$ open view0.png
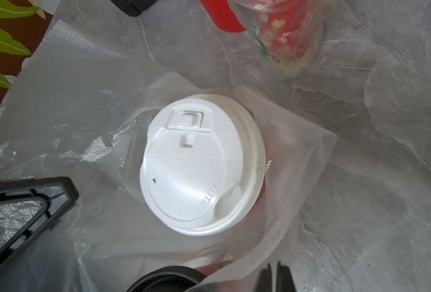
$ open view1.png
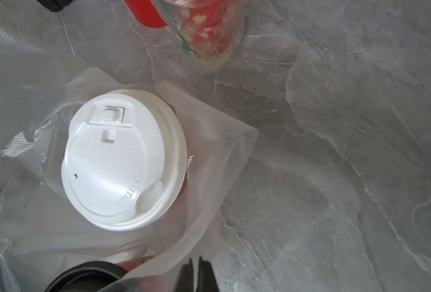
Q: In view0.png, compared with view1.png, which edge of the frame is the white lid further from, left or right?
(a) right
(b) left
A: b
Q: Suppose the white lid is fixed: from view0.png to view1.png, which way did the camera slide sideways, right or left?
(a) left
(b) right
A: b
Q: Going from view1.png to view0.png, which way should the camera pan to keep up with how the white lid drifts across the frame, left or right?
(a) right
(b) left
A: a
